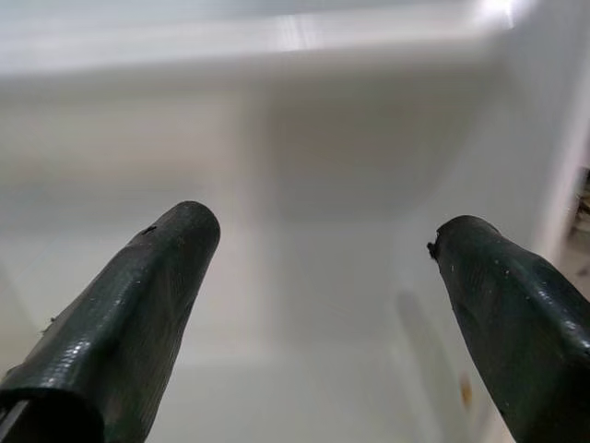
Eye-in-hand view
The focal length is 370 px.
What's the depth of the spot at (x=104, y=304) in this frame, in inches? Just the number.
2.3

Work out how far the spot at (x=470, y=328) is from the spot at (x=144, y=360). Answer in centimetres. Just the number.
6.2

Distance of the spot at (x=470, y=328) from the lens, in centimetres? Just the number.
7.5

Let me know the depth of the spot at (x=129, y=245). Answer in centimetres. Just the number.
8.0

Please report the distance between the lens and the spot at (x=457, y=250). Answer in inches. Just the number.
3.3

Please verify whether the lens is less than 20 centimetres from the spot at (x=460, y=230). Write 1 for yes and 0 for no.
1

